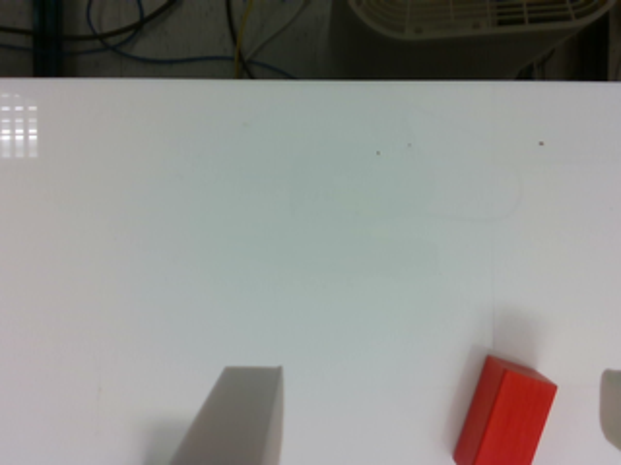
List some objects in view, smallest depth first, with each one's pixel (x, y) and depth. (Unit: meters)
red wooden block: [507, 417]; 0.294 m
black cable: [140, 24]; 1.223 m

